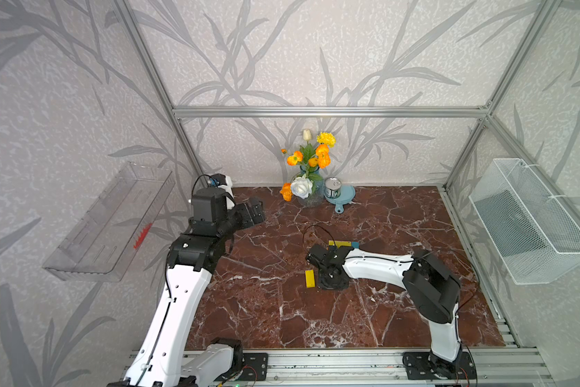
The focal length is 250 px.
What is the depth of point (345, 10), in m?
0.744
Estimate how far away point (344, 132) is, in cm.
106.0
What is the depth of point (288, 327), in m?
0.827
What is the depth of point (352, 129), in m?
1.049
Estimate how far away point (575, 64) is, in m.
0.668
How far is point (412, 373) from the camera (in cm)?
73.7
